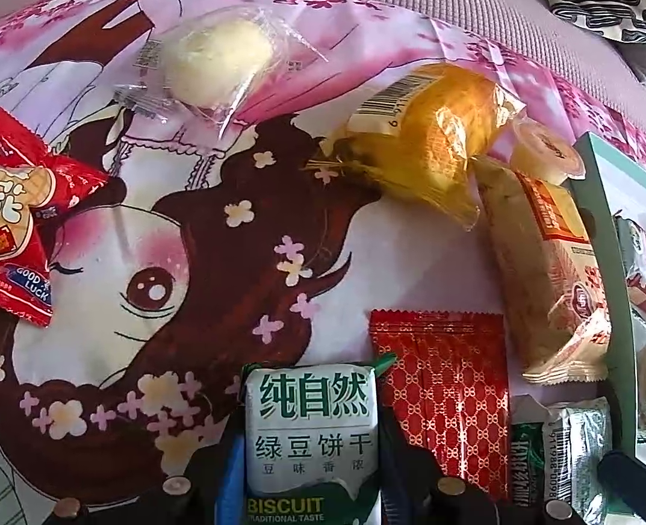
What's the depth to point (507, 226) in inches? Just the number. -> 5.5
How far is point (507, 226) to point (222, 163) in inches? Just the number. -> 4.9
What is the depth value of point (407, 395) in inches? Just the number. -> 4.9
